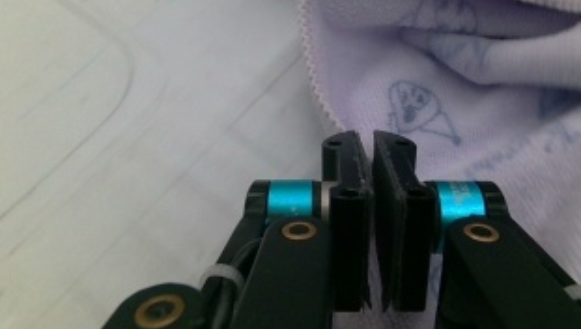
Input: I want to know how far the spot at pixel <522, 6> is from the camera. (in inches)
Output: 3.9 in
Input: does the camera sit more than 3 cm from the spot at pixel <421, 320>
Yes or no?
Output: Yes
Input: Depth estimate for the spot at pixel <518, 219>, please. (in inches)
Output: 3.6 in
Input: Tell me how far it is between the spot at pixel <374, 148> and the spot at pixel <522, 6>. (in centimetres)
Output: 5.5 cm
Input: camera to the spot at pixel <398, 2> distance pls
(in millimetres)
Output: 112 mm
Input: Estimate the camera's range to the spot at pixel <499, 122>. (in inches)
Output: 4.2 in
